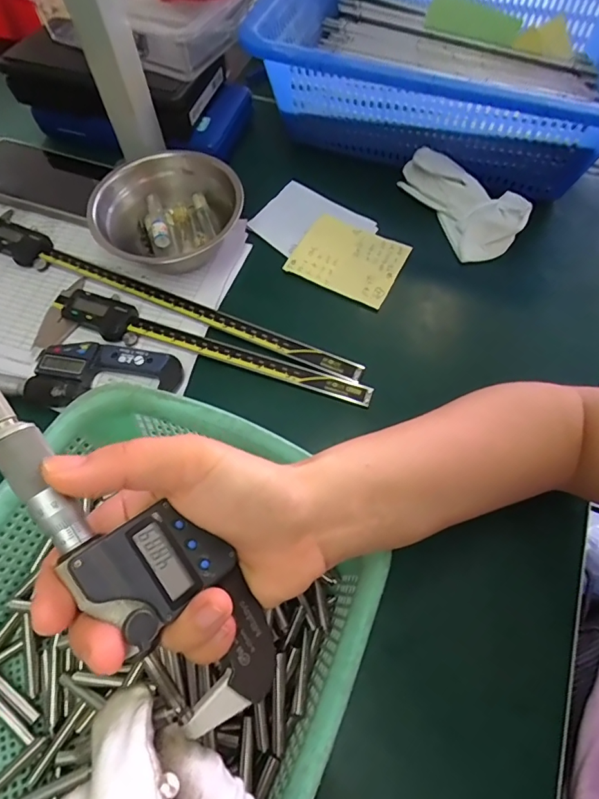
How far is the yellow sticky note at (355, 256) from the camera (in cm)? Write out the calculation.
Opposite edges: (301, 238), (396, 279)
Physical size ≈ 9.5 cm
Size in the image = √((396 − 301)² + (279 − 238)²) = 103 px
Focal length ≈ 460 px
Depth = focal length × physical size / size in the image = 460 × 9.5 / 103 = 42.4 cm
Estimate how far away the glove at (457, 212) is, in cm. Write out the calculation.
Opposite edges: (402, 169), (520, 232)
Physical size ≈ 12.6 cm
Size in the image = √((520 − 402)² + (232 − 169)²) = 134 px
Depth = focal length × physical size / size in the image = 460 × 12.6 / 134 = 43.3 cm
